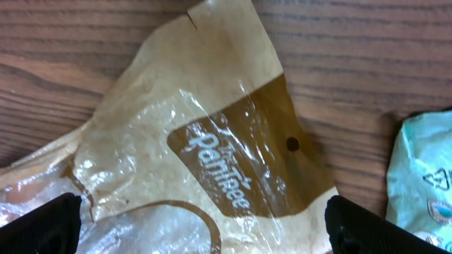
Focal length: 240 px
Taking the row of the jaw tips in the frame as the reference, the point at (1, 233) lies below it.
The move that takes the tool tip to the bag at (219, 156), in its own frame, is 0.2in to the right, 0.1in up and 1.2in forward.
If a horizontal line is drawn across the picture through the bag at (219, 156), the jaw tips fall below it.
